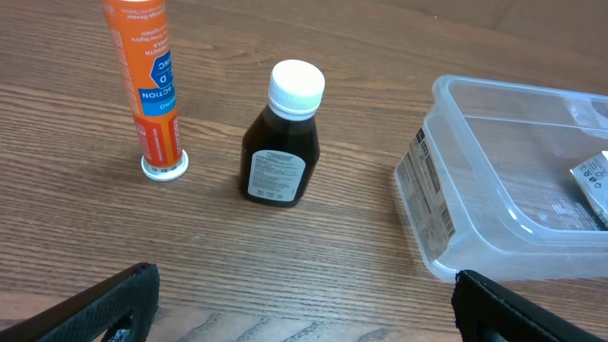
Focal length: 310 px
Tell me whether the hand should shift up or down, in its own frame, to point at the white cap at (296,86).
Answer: up
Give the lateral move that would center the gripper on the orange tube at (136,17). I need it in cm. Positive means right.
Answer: -7.6
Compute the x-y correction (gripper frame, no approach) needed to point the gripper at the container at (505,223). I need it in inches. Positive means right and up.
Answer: +4.1, -0.8
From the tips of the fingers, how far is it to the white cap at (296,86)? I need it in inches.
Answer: 4.0
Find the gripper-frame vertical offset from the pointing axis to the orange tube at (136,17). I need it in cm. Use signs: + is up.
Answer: +7.4
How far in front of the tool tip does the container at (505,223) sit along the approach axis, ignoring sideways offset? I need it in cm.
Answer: 5.8
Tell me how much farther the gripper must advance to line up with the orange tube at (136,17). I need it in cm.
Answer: 8.5
